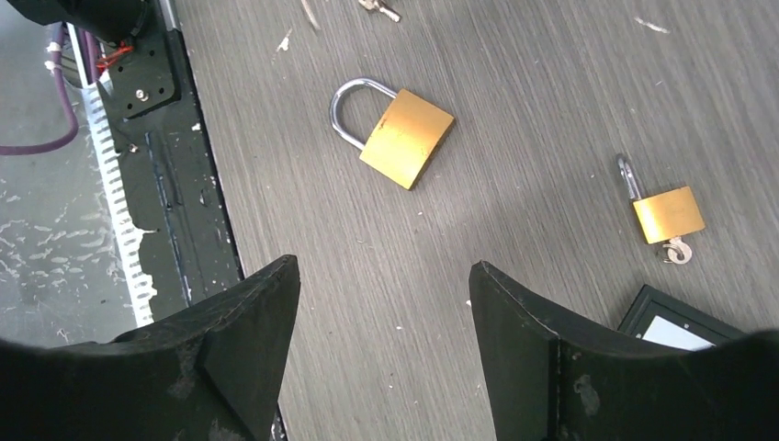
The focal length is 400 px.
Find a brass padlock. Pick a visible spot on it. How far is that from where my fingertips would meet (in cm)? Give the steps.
Where the fingertips would meet: at (383, 266), depth: about 14.9 cm
Brass padlock: at (412, 128), depth: about 30.7 cm
Ahead = object depth - fingertip depth = 30.7 - 14.9 = 15.8 cm
Right of the fingertips: about 1.9 cm
Down from the fingertips: about -8.9 cm
Total distance = sqrt(ahead^2 + right^2 + down^2) = sqrt(15.8^2 + 1.9^2 + (-8.9)^2) = 18.2 cm
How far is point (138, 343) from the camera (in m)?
0.070
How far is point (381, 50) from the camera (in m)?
0.333
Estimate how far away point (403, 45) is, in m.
0.329
